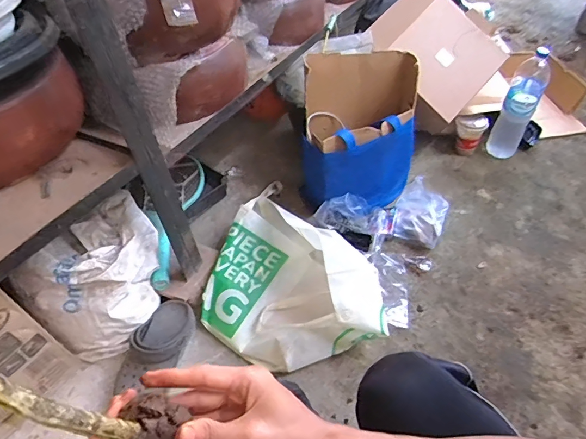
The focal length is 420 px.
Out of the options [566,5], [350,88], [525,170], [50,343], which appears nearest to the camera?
[50,343]

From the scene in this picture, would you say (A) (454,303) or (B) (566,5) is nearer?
(A) (454,303)

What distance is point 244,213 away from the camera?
1024 mm

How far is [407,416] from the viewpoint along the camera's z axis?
415mm

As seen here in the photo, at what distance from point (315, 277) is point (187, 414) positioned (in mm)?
671

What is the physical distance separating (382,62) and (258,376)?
943mm

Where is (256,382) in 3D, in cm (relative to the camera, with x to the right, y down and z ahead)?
(-2.7, 12.5, 32.8)

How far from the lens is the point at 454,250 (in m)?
1.02

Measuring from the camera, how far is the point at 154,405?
0.30 metres

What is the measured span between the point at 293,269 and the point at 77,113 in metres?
0.53

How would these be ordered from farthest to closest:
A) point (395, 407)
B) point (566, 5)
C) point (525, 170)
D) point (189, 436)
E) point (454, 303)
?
point (566, 5), point (525, 170), point (454, 303), point (395, 407), point (189, 436)

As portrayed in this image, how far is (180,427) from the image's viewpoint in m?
0.29

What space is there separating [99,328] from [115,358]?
0.10m

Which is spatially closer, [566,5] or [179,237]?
[179,237]

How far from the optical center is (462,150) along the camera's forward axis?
1.28 m

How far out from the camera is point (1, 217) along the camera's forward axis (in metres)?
0.67

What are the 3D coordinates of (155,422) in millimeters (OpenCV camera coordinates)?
(-90, 134, 287)

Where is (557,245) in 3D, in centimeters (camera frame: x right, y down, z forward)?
(66.8, 6.7, 102.7)

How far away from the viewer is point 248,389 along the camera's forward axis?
0.33m

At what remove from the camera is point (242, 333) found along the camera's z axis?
89.3cm

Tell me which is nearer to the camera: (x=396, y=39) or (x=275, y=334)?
(x=275, y=334)

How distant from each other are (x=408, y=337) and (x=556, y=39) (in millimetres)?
1923

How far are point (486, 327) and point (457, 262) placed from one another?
0.18 m
